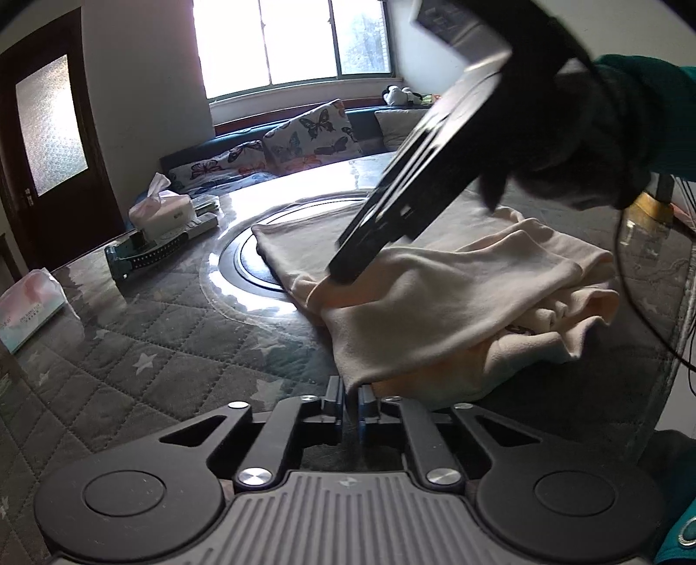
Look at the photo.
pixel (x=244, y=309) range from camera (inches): 10.6
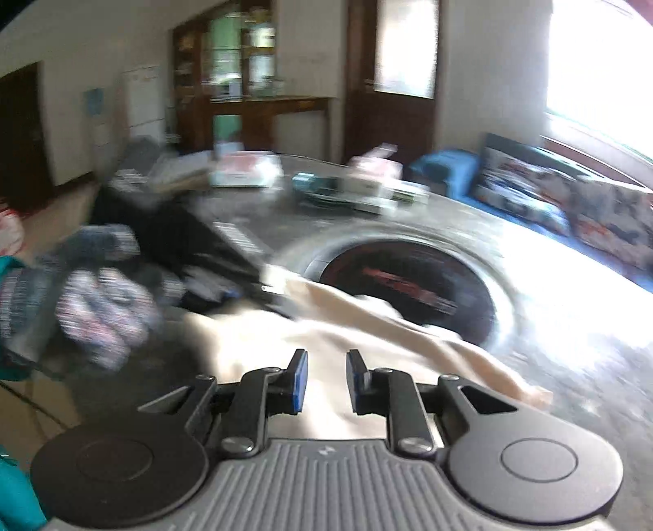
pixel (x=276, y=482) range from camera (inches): 1.8
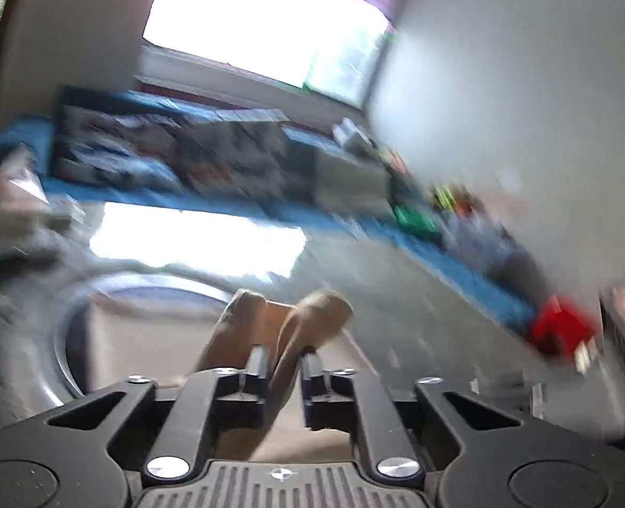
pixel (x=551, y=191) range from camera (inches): 86.7
